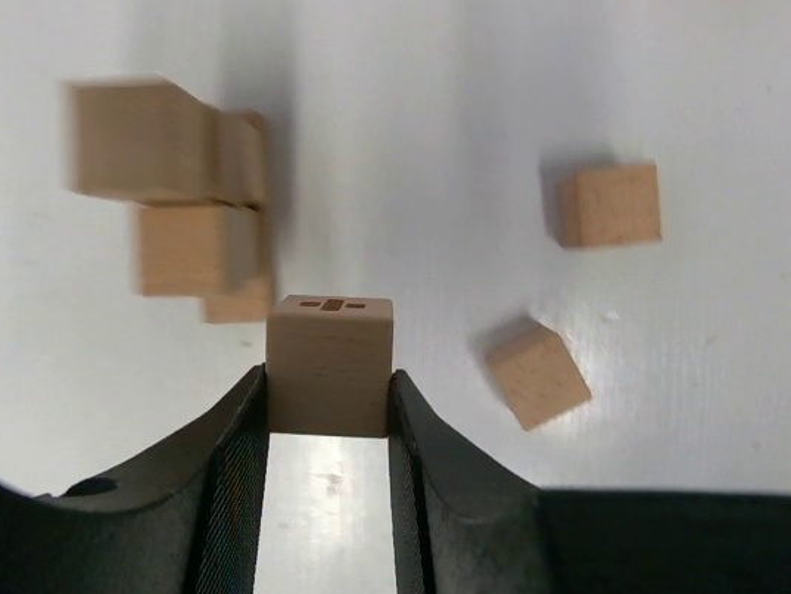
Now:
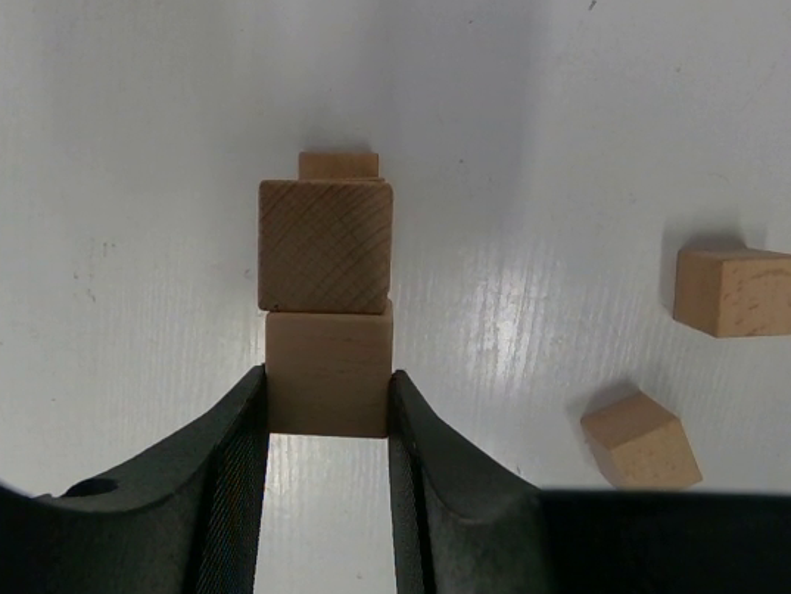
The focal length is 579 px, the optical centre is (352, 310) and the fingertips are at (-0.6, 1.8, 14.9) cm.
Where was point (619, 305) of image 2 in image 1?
[508, 239]
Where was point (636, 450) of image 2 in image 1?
[518, 368]
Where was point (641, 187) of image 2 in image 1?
[515, 125]
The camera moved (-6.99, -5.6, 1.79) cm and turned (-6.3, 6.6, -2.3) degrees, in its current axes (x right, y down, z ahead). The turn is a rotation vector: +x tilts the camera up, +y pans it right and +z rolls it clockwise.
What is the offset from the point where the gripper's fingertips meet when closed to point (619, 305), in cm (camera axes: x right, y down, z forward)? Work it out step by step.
Match in image 1: (508, 239)
Lens distortion: small
Without the rotation = (508, 239) rotated by (6.3, -6.6, 2.3) degrees = (444, 181)
Parallax in x = 444 − 619 = -175 px
Pixels from centre = 444 − 352 = 92 px
Depth = (focal length × move right − pixels from centre × move ahead) / parallax = (579 × (-6.99) − 92 × 1.79) / (-175) = (-4047.21 − 164.68) / (-175) = -4211.89 / (-175) = 24.1 cm
Right of the camera = (x − centre x) × depth / focal length = (619 − 352) × 24.1 / 579 = 11.1 cm
Down from the camera = (y − centre y) × depth / focal length = (305 − 310) × 24.1 / 579 = -0.2 cm
Offset = (right, down, depth) − fingertips = (11.1, -0.2, 24.1) − (-0.6, 1.8, 14.9) = (11.7, -2.0, 9.2) cm
Is that point where the fingertips would close? no
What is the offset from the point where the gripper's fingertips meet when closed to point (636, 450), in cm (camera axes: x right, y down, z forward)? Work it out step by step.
Match in image 1: (518, 368)
Lens distortion: small
Without the rotation = (518, 368) rotated by (6.3, -6.6, 2.3) degrees = (446, 309)
Parallax in x = 446 − 636 = -190 px
Pixels from centre = 446 − 352 = 94 px
Depth = (focal length × move right − pixels from centre × move ahead) / parallax = (579 × (-6.99) − 94 × 1.79) / (-190) = (-4047.21 − 168.26) / (-190) = -4215.47 / (-190) = 22.2 cm
Right of the camera = (x − centre x) × depth / focal length = (636 − 352) × 22.2 / 579 = 10.9 cm
Down from the camera = (y − centre y) × depth / focal length = (450 − 310) × 22.2 / 579 = 5.4 cm
Offset = (right, down, depth) − fingertips = (10.9, 5.4, 22.2) − (-0.6, 1.8, 14.9) = (11.5, 3.6, 7.3) cm
Is that point where the fingertips would close? no
